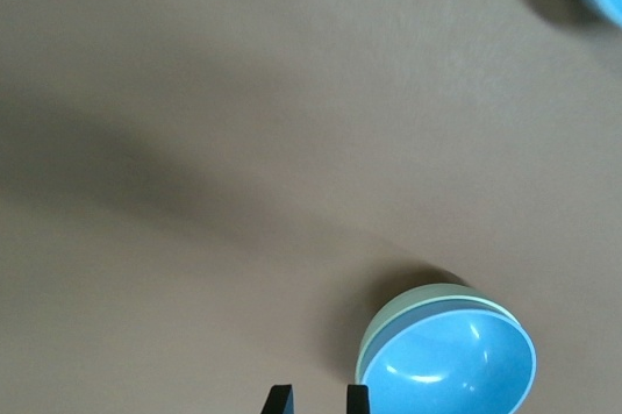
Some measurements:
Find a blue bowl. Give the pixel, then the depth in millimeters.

(456, 377), 378 millimetres

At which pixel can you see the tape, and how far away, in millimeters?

I can't find the tape in this picture.

